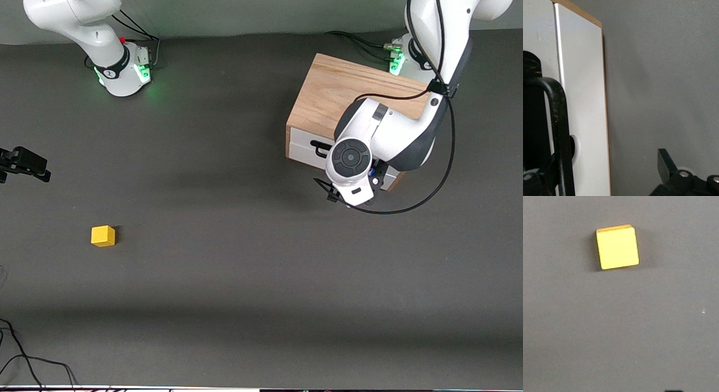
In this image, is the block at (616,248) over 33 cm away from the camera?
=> yes
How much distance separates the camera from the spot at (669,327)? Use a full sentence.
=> In camera coordinates, the spot at (669,327) has a depth of 60.8 cm.
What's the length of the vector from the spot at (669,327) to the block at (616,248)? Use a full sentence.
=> Going straight from the spot at (669,327) to the block at (616,248) covers 15.9 cm.
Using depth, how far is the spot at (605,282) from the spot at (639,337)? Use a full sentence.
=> The segment joining the spot at (605,282) and the spot at (639,337) has a length of 9.9 cm.
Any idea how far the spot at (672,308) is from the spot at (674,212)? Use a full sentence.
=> The 3D distance between the spot at (672,308) and the spot at (674,212) comes to 14.0 cm.
